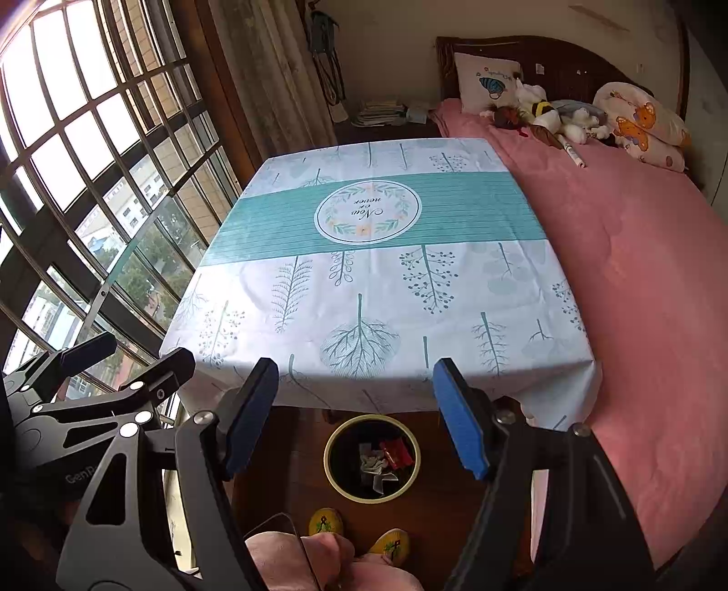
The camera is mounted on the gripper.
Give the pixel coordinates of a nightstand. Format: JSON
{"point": [386, 134]}

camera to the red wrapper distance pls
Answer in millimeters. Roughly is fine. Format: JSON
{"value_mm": 660}

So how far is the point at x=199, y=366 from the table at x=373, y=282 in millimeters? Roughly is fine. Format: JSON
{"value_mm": 303}

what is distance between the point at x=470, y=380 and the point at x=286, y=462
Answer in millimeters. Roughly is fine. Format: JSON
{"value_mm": 814}

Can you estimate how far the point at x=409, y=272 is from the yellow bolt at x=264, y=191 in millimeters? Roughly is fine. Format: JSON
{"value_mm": null}

